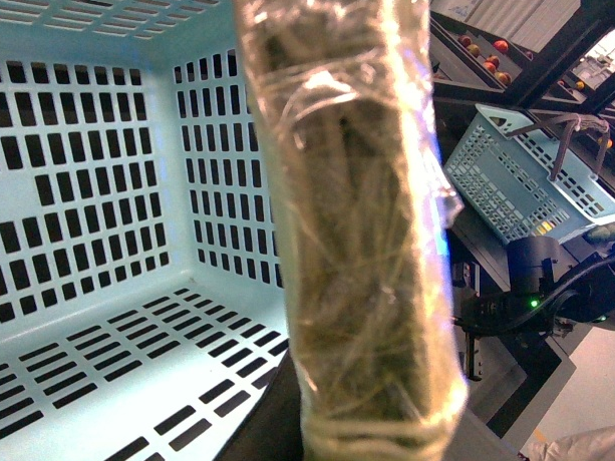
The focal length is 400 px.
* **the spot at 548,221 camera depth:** 89 centimetres
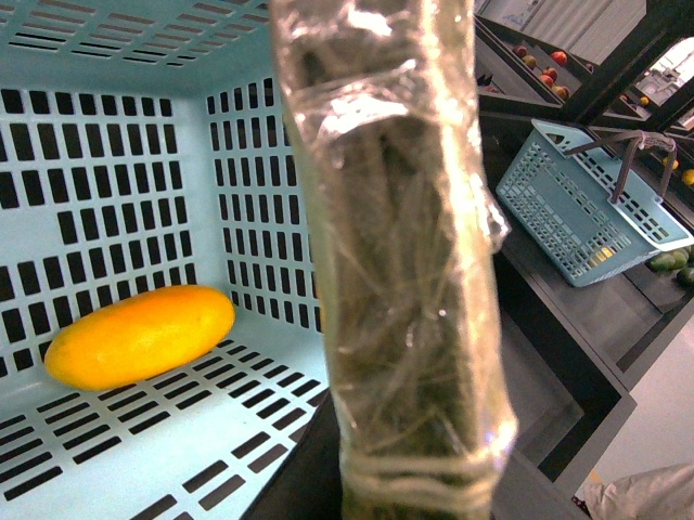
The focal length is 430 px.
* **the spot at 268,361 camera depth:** 30 centimetres
